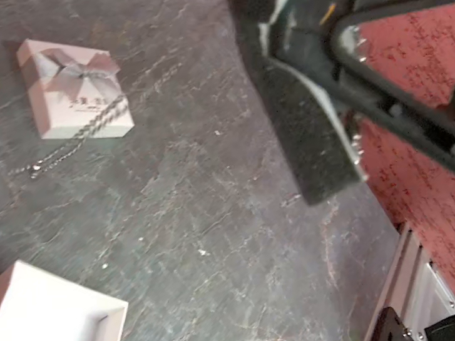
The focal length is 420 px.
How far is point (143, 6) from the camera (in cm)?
49.0
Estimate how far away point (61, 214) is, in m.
0.30
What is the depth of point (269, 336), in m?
0.38
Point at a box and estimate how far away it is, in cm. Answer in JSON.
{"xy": [49, 324], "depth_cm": 25.9}
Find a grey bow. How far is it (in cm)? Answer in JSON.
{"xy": [57, 68], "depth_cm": 33.1}
